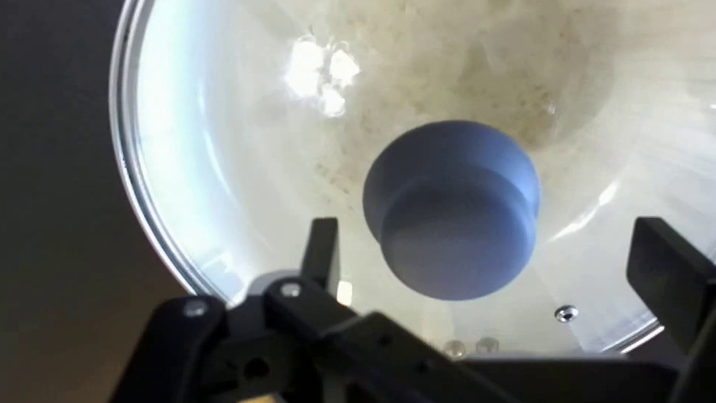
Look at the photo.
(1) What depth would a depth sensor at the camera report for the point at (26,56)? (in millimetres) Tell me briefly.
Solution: Estimated at 293 millimeters.
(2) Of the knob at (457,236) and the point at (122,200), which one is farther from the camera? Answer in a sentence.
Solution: The point at (122,200) is farther.
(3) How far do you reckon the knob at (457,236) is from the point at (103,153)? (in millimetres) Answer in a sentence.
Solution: It's about 234 millimeters.
